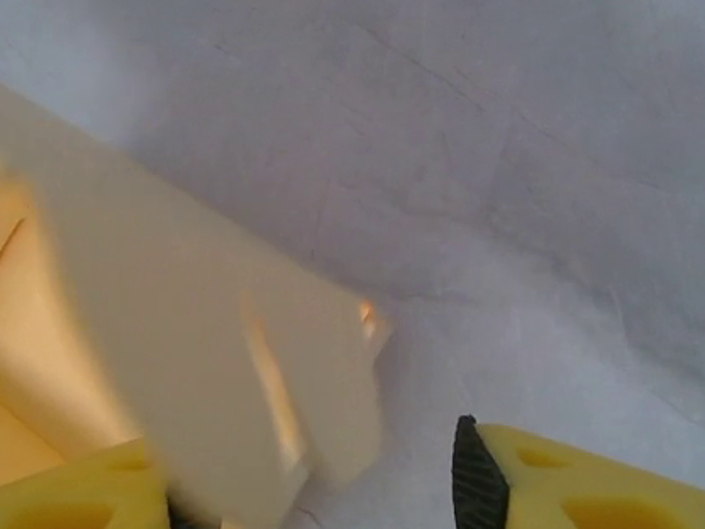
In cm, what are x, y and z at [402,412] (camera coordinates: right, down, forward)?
(1.7, 5.2, 23.9)

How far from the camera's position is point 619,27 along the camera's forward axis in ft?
0.833

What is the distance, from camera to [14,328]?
0.257 metres

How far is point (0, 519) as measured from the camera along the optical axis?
0.067 meters

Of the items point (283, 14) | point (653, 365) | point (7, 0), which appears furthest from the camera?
point (7, 0)

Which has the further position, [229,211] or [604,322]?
[229,211]

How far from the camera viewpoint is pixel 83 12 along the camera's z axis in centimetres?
30.0

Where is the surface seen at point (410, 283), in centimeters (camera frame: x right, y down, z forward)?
(2.1, 0.7, 24.8)

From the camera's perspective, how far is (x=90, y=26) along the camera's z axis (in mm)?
298

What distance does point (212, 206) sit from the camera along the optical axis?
0.880 ft

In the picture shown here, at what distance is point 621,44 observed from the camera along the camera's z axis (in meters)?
0.253

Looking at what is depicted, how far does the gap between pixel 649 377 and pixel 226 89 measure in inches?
7.73

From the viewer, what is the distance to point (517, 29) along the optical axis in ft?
0.856

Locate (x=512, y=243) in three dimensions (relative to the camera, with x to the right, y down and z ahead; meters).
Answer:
(0.058, -0.008, 0.245)

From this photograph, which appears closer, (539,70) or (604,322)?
(604,322)

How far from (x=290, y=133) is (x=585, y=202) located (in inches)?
4.60

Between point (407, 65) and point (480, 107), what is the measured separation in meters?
0.035

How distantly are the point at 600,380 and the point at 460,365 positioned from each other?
0.153 feet

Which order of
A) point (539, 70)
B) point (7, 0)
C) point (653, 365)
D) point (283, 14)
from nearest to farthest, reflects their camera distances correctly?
1. point (653, 365)
2. point (539, 70)
3. point (283, 14)
4. point (7, 0)

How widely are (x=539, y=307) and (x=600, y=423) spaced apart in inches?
1.66

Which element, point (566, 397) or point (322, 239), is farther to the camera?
point (322, 239)

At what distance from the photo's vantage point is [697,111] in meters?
0.243
